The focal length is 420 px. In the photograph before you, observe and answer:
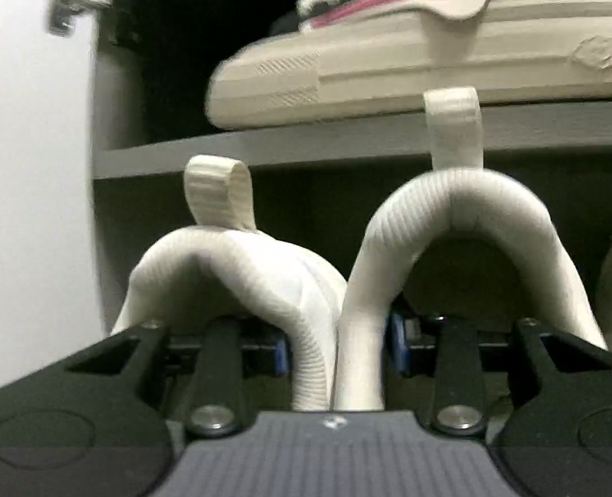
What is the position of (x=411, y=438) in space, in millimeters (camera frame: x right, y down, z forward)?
(15, 29, 58)

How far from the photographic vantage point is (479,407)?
0.061 metres

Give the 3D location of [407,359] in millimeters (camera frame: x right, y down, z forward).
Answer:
(22, 25, 90)

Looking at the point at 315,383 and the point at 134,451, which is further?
the point at 315,383

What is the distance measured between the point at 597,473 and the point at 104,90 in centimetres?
27.1

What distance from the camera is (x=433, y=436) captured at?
0.190ft

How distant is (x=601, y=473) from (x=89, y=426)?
0.076 metres

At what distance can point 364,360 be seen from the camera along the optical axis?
0.316 ft

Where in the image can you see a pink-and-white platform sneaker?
(444, 30)

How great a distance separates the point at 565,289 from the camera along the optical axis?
0.090 meters

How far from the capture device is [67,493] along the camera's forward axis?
1.74 inches

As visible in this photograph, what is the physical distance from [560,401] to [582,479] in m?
0.017

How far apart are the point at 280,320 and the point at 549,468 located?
6.3 centimetres

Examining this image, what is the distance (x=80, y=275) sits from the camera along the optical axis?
20.3 cm

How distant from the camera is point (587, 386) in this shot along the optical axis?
0.059 m

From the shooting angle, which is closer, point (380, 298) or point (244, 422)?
point (244, 422)

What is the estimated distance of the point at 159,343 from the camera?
0.275ft

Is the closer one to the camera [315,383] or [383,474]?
[383,474]
